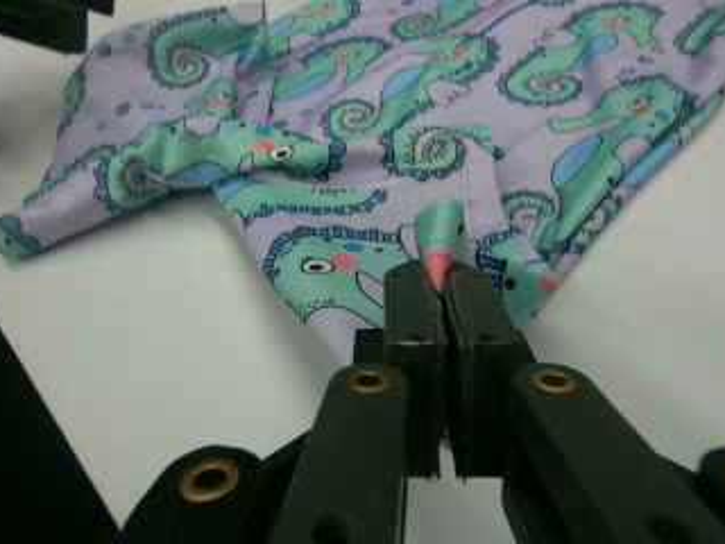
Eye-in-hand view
Prompt: what is distance of point (662, 352) to the camera
Response: 14.2 cm

Prompt: Looking at this photo, would you say point (19, 327) is nearer to the camera than the suit seen at (456, 103)?
Response: yes

Prompt: What's the depth of point (655, 62) in this frame?
Response: 23.1 cm

Prompt: I want to know how far point (94, 259) is from the camera.
Response: 21.9 cm

Prompt: distance from camera to point (621, 39)?
Response: 25.9 cm

Prompt: i need the depth for point (689, 445)
Response: 12.4 cm

Prompt: What's the z-distance of point (669, 91) from the camera?
Response: 20.6 cm

